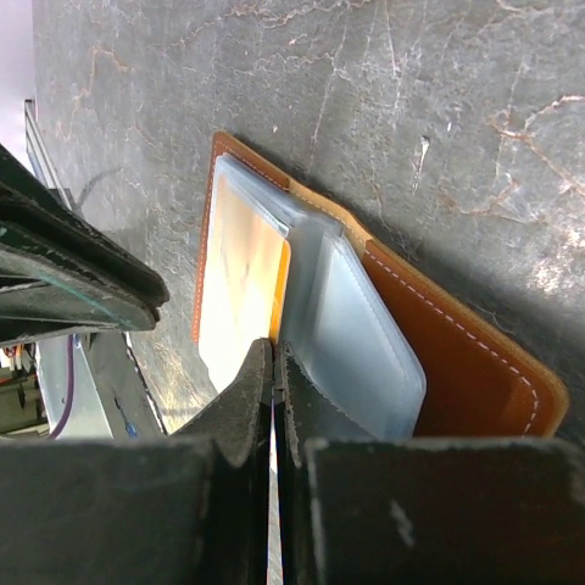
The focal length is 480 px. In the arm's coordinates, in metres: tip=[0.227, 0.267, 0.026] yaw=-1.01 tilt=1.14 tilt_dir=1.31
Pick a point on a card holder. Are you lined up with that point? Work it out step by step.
Card holder: pixel (489, 390)
Where the gripper would land if lowered vertically: (315, 342)
Gap right in the image ≈ 0.068 m
Gap up in the image ≈ 0.006 m, ignoring height (the point only appears below the landing spot because of the viewpoint)
Image right, in the arm's axes = (cos(yaw), sin(yaw)) = (cos(-1.01), sin(-1.01)) = (0.532, -0.847)
Image up, in the arm's axes = (-sin(yaw), cos(yaw)) = (0.847, 0.532)
Move = gap right · image right + gap up · image up = 0.068 · (0.532, -0.847) + 0.006 · (0.847, 0.532) = (0.041, -0.054) m
New position = tip + move = (0.227, 0.267) + (0.041, -0.054) = (0.268, 0.213) m
Distance to move = √(0.041² + (-0.054)²) = 0.068 m
Lined up (within 0.02 m)? 0.068 ≥ 0.02, so no
